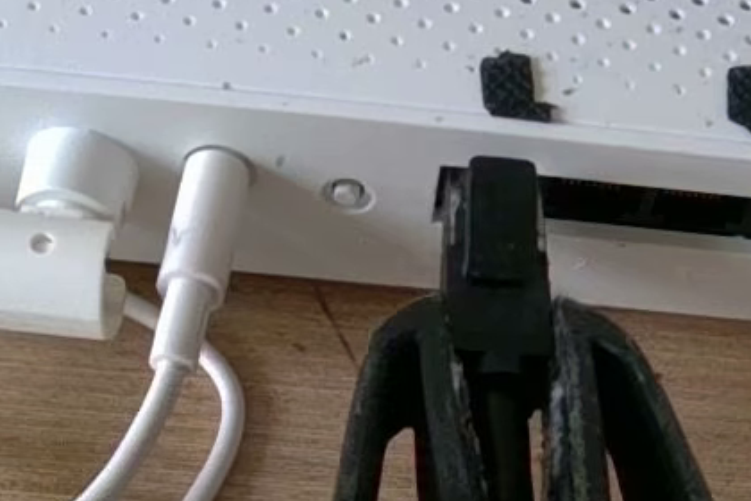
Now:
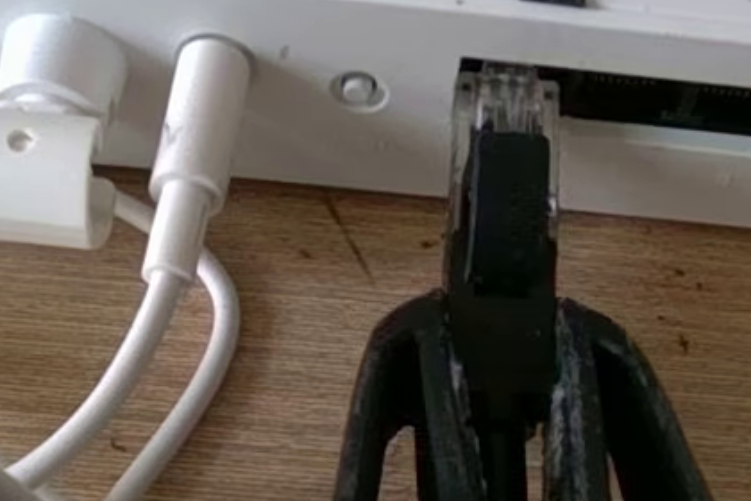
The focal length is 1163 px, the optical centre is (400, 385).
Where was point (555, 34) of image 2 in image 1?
[524, 146]
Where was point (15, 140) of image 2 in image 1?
[37, 242]
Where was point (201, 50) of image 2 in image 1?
[205, 160]
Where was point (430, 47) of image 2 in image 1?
[411, 157]
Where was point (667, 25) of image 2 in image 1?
[625, 141]
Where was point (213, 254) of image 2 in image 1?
[215, 347]
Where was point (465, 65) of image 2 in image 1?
[444, 172]
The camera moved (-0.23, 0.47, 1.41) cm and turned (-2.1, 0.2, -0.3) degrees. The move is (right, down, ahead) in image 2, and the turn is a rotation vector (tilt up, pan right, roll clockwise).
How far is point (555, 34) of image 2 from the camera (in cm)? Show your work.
In image 1: (524, 146)
Lens distortion: small
With the camera's turn undone = (524, 146) rotated by (2.1, -0.2, 0.3) degrees = (522, 102)
Parallax in y = 102 - 34 = 68 px
Pixels from centre = 102 - 385 = -283 px
Depth = (focal length × move down - pixels from centre × move ahead) / parallax = (1163 × 0.47 - (-283) × 1.41) / 68 = (546.61 - (-399.03)) / 68 = 945.64 / 68 = 13.9 cm
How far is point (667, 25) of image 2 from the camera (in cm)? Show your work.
In image 1: (625, 141)
Lens distortion: small
With the camera's turn undone = (625, 141) rotated by (2.1, -0.2, 0.3) degrees = (624, 97)
Parallax in y = 97 - 25 = 72 px
Pixels from centre = 97 - 385 = -288 px
Depth = (focal length × move down - pixels from centre × move ahead) / parallax = (1163 × 0.47 - (-288) × 1.41) / 72 = (546.61 - (-406.08)) / 72 = 952.69 / 72 = 13.2 cm
